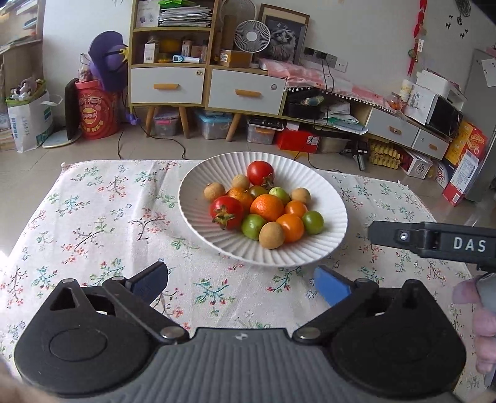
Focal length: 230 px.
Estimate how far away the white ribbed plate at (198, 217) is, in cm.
26.9
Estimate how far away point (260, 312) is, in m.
0.208
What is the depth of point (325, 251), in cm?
22.2
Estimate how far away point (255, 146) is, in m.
1.192
